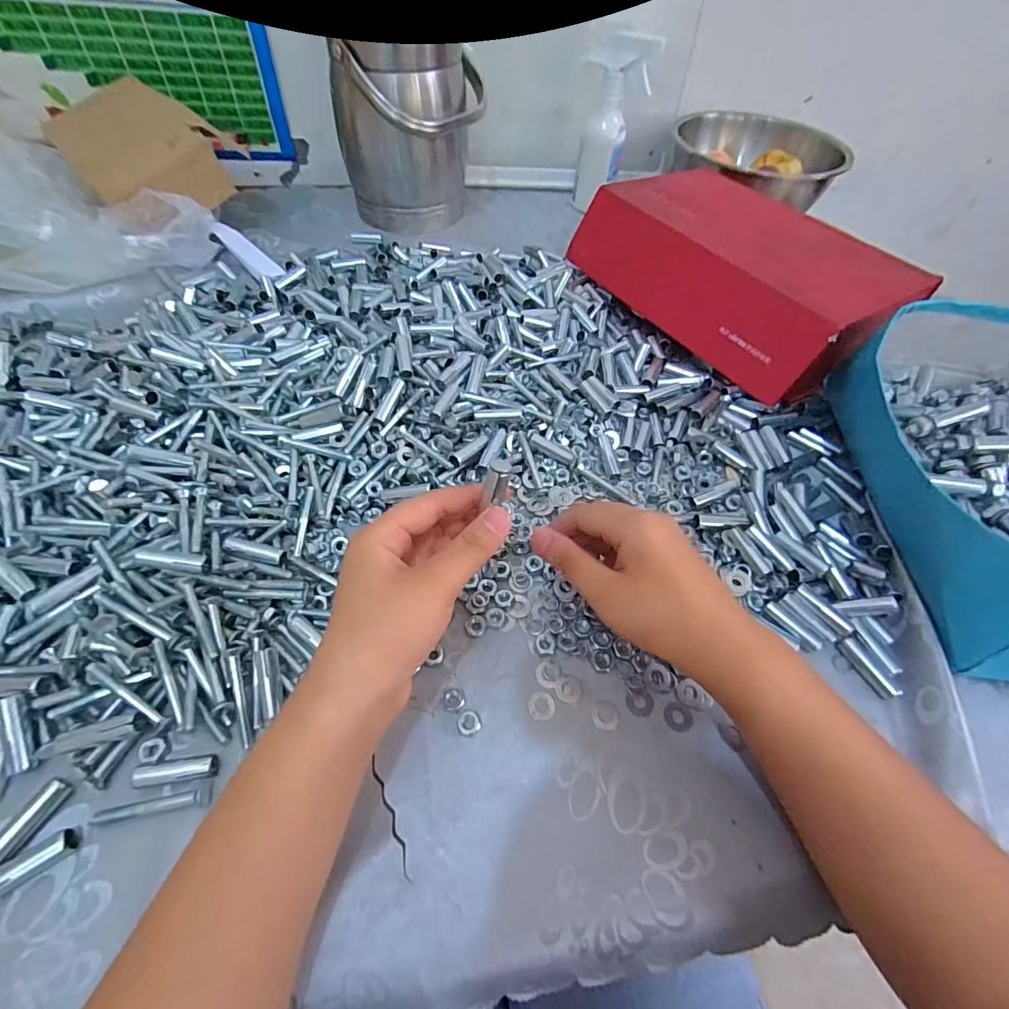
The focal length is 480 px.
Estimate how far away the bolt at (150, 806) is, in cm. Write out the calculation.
Endpoints: (93, 814), (213, 792)
Actual span ≈ 6.4 cm
Apparent span = sqrt((213 - 93)^2 + (814 - 792)^2) = 122 px
Depth = focal length * actual span / apparent span = 480 * 6.4 / 122 = 25.2 cm
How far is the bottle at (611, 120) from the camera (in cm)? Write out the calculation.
Endpoints: (630, 31), (582, 212)
Actual span ≈ 25.0 cm
Apparent span = sqrt((630 - 582)^2 + (212 - 31)^2) = 187 px
Depth = focal length * actual span / apparent span = 480 * 25.0 / 187 = 64.2 cm
